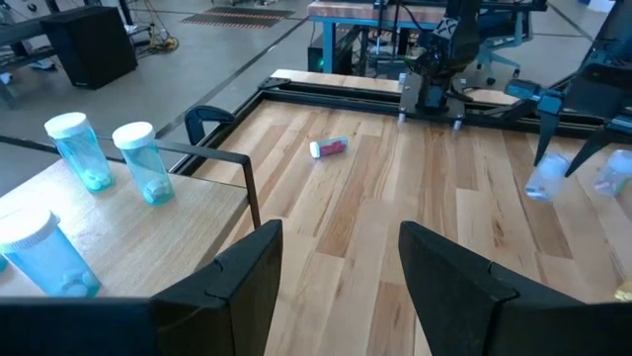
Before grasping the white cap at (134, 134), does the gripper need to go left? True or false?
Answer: true
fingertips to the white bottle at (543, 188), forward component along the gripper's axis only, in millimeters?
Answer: 308 millimeters
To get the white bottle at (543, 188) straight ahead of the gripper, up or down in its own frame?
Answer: down
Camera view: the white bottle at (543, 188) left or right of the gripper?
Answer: right
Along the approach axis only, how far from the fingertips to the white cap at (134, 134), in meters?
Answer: 0.124 meters
